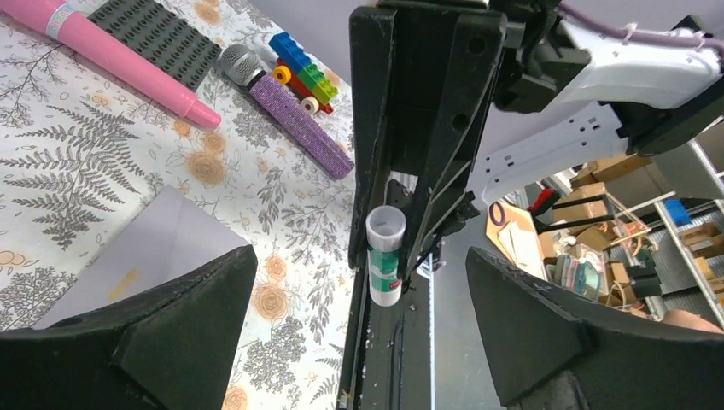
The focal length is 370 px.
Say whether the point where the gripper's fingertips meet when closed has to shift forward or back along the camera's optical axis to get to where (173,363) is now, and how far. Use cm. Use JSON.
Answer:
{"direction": "back", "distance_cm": 6.3}

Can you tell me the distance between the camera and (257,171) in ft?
1.560

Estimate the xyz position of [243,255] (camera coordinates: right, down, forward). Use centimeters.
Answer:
(-4.4, 1.7, 13.5)

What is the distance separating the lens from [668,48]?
333mm

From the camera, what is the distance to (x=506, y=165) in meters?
0.486

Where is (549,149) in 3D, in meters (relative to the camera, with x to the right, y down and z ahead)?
(0.235, -0.075, 0.461)

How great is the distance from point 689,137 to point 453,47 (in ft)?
1.343

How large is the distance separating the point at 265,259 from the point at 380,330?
184mm

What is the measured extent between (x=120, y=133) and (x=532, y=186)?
1.149m

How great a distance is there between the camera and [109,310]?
0.270ft

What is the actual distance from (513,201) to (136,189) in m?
0.951

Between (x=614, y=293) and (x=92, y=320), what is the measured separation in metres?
3.848

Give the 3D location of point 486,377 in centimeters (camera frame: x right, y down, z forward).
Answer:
(20.0, 27.6, 59.5)

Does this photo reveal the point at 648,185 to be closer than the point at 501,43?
No

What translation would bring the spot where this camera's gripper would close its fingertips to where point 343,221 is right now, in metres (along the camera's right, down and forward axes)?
(-0.028, 0.000, 0.394)

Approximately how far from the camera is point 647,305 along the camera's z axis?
10.675 feet

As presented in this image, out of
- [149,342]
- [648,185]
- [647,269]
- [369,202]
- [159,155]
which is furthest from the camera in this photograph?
[648,185]

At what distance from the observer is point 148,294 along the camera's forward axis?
0.094m

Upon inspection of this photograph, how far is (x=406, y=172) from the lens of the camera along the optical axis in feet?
0.767

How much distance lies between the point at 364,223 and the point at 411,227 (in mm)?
23

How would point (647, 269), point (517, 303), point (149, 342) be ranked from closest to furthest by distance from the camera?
point (149, 342) < point (517, 303) < point (647, 269)

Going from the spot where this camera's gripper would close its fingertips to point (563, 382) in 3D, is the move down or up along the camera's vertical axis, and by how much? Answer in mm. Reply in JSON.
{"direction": "down", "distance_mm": 18}

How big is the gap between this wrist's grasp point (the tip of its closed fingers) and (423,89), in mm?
97

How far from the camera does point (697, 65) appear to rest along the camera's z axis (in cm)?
33.4

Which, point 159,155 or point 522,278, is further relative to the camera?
point 159,155

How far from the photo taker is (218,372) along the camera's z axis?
0.112m
